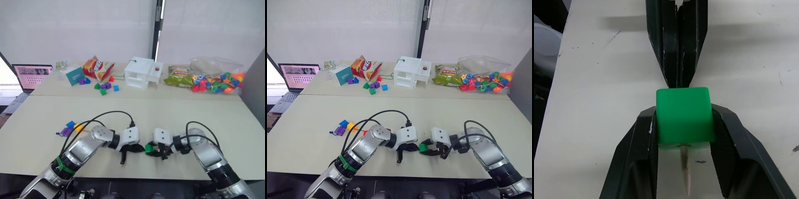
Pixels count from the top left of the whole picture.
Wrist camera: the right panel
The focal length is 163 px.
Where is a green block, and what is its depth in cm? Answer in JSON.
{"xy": [685, 114], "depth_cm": 7.8}
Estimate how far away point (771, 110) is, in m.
0.103
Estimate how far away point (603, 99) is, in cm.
10.7
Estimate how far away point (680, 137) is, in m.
0.075
